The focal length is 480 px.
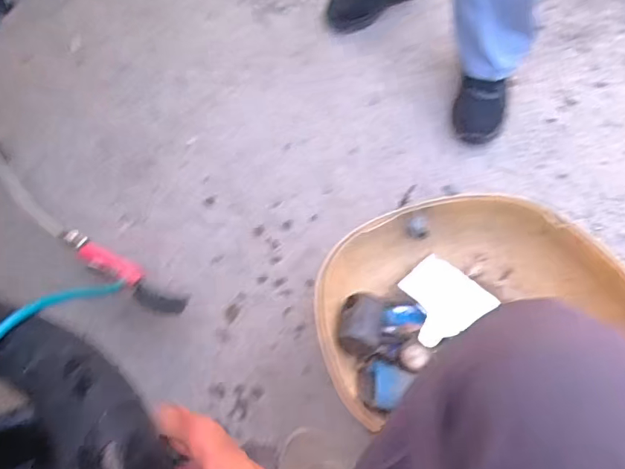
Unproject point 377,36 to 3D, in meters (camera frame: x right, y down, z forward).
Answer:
(0.143, -0.434, 1.046)

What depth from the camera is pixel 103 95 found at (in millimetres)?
935

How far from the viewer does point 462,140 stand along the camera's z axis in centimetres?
89.0

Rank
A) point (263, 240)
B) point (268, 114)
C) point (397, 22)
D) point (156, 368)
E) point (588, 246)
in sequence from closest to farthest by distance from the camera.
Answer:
1. point (588, 246)
2. point (156, 368)
3. point (263, 240)
4. point (268, 114)
5. point (397, 22)

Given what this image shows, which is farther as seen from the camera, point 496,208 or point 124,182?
point 124,182

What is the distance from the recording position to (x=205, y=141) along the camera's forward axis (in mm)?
912

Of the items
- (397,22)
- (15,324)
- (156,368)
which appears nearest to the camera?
(15,324)

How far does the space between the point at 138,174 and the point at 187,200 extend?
111 millimetres

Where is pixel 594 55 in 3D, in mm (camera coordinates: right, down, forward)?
(611, -387, 1031)

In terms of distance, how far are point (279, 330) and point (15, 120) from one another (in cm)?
58.9

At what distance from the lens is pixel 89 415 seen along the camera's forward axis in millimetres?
368

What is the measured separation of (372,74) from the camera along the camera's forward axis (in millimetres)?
995

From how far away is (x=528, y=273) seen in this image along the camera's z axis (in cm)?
72.8

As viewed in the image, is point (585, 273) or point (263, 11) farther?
point (263, 11)

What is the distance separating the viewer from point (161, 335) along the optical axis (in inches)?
28.48

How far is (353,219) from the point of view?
829mm

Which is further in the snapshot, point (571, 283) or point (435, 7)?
point (435, 7)

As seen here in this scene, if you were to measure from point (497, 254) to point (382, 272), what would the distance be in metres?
0.18

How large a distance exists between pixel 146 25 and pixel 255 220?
55.4 cm

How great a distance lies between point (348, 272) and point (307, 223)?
0.503 feet

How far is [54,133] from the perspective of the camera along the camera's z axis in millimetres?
868

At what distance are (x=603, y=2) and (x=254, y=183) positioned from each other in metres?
0.95

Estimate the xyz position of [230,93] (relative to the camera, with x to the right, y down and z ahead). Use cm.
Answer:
(-16.6, -28.4, 95.9)
